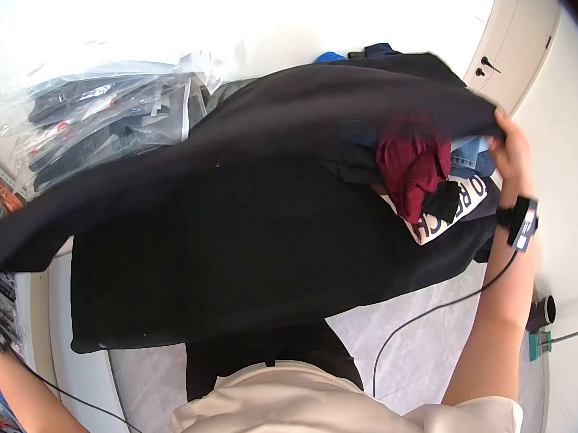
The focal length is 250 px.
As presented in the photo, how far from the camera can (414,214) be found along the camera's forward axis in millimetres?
442

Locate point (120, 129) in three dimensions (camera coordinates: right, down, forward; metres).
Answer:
(-0.274, -0.152, 0.321)

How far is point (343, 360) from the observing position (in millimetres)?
536

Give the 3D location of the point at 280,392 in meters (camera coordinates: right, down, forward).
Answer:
(-0.005, 0.217, 0.249)

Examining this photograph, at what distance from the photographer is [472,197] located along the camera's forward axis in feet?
1.55

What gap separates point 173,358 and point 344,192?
1043 millimetres

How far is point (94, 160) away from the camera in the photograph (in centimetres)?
32.9

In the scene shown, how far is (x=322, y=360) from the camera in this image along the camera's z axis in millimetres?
496

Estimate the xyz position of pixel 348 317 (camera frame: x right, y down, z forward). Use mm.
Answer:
(298, 481, 1098)

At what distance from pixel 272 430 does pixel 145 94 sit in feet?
1.59

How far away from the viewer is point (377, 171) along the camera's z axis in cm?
52.9

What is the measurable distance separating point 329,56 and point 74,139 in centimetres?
68.2

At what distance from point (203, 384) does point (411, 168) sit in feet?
2.12

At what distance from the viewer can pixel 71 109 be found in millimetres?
261

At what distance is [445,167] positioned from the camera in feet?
1.40

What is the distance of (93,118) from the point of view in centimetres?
28.3
